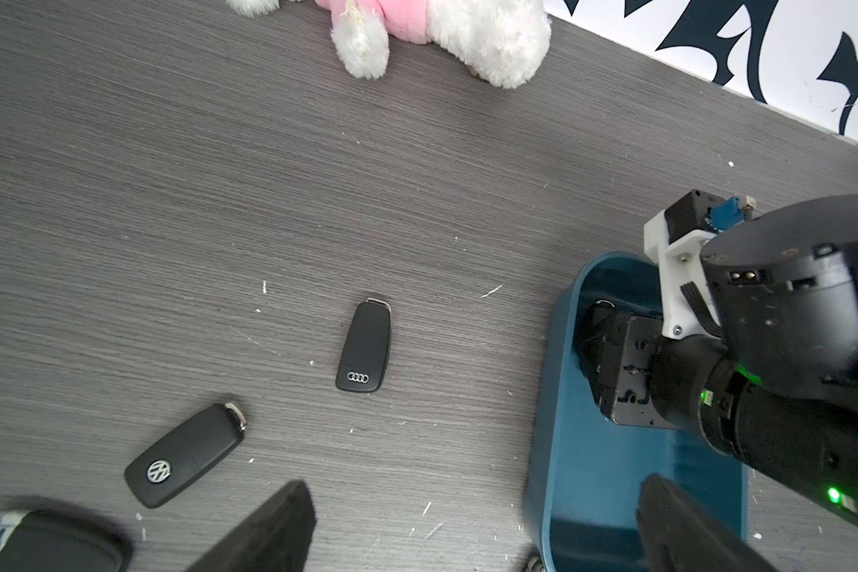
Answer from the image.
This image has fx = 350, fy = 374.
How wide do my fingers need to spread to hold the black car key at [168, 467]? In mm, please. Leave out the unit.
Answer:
34
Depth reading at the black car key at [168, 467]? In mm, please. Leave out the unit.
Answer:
226
